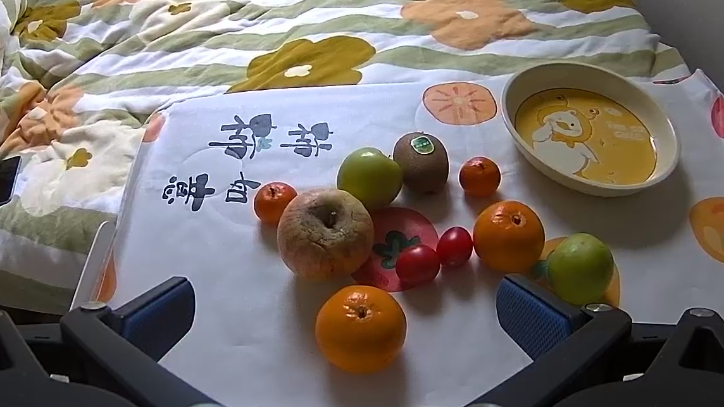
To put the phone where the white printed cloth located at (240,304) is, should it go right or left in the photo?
Right
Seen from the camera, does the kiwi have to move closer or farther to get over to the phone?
Farther
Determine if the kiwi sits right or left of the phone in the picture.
Right
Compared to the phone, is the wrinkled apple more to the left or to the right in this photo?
Right
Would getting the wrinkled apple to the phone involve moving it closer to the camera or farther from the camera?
Farther
